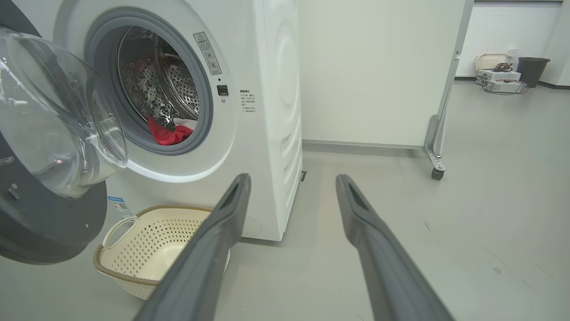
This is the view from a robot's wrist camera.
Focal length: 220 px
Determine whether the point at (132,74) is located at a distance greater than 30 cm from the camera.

Yep

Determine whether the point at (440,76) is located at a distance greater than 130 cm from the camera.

Nope

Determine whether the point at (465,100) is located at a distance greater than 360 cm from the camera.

Nope

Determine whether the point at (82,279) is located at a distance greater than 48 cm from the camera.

Yep

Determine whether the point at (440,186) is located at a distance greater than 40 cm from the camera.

Yep

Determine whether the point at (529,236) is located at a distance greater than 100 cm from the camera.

Nope

